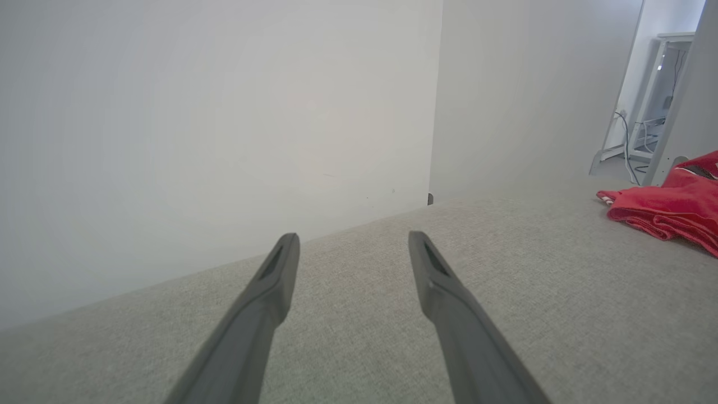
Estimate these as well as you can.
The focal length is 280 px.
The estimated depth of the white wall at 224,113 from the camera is 0.385 meters.
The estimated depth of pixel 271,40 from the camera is 0.382 meters.
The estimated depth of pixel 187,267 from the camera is 0.419 meters.
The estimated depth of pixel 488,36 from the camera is 0.557 meters.
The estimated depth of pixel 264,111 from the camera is 0.410 meters.
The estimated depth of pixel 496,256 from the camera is 0.246 meters.
